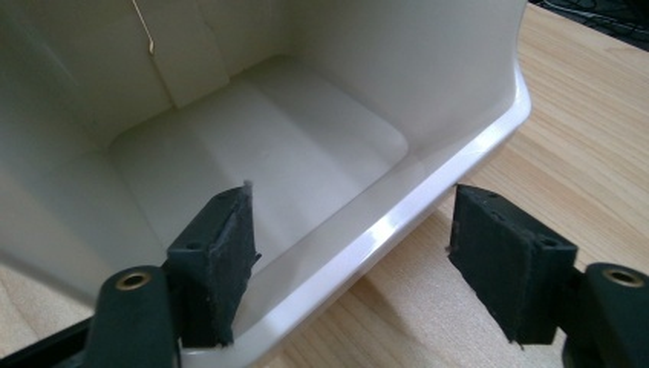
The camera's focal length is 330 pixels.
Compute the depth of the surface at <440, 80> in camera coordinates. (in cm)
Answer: 16.2 centimetres.
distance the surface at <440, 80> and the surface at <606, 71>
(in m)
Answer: 0.147 metres.
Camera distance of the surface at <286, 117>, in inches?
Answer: 8.0 inches.
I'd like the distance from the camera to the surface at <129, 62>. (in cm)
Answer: 17.8 centimetres.
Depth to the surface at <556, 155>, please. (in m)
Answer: 0.182 metres.
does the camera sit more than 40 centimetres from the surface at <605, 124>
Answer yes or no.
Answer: No.
